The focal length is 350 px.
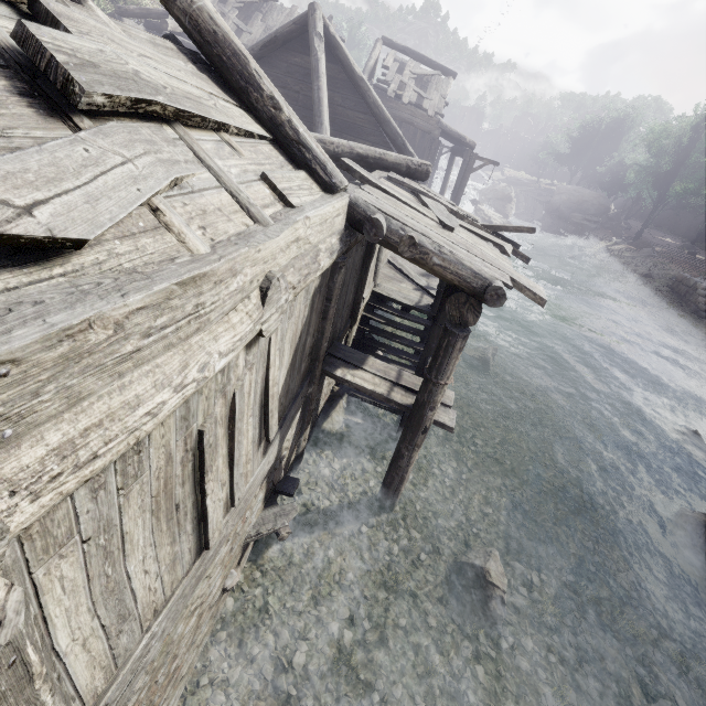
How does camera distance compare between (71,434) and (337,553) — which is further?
(337,553)

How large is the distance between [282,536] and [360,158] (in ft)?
24.4

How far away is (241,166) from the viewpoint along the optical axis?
3299mm

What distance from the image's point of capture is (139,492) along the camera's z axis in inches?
87.3

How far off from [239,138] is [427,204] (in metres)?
3.72

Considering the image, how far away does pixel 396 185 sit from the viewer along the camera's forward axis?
697 centimetres

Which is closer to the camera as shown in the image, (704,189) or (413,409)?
(413,409)

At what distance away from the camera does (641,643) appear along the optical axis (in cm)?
676

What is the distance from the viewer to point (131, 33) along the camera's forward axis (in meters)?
3.26

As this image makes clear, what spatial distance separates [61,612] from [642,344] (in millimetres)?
23813

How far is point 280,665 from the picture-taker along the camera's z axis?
199 inches

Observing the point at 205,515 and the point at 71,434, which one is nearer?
the point at 71,434

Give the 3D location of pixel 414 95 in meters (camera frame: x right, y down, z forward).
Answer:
(3.37, -14.19, 19.45)

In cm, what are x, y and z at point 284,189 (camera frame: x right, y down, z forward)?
(-70, -166, 357)

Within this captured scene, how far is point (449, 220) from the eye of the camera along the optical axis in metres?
5.99

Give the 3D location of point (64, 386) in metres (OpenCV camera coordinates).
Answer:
(-1.18, 0.14, 1.45)

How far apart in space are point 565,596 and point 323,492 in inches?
209

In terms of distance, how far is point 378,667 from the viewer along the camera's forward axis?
5.41m

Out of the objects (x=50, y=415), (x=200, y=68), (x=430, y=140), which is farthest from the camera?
(x=430, y=140)

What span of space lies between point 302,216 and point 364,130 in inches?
423

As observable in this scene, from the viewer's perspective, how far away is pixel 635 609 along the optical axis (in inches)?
286

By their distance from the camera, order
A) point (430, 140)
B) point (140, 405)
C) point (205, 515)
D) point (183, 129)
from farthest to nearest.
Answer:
point (430, 140), point (205, 515), point (183, 129), point (140, 405)

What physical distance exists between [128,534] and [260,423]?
194 centimetres
